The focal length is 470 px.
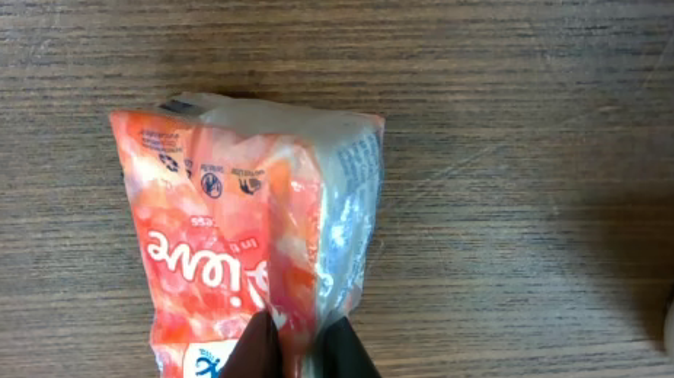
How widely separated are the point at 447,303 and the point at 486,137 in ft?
0.176

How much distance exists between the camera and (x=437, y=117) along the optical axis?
11.9 cm

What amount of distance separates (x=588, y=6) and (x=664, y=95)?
33 millimetres

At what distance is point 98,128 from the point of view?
0.109 meters

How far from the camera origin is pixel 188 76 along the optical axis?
0.348 ft

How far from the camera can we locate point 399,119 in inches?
4.64

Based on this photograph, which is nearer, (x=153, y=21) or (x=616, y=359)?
(x=153, y=21)

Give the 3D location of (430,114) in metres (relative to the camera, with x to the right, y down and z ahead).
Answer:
(0.023, -0.019, 0.118)

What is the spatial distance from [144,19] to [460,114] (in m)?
0.078

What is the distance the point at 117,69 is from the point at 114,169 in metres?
0.026

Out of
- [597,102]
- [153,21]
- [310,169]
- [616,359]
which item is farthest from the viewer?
[616,359]

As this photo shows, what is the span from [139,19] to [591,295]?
150mm

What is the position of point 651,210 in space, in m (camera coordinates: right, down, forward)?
(0.088, 0.006, 0.140)

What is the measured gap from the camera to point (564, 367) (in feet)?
0.545

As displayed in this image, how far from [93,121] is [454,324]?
11.9 cm

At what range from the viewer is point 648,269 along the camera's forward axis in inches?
5.91

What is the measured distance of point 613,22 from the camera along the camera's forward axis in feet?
0.371

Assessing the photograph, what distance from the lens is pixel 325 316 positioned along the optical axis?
3.30 inches

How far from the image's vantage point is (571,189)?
13.3 cm

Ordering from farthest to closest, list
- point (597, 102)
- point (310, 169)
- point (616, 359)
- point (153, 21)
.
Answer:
point (616, 359)
point (597, 102)
point (153, 21)
point (310, 169)

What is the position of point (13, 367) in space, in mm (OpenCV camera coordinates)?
(-99, 55, 139)

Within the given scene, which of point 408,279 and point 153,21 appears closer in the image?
point 153,21

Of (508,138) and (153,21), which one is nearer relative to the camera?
(153,21)
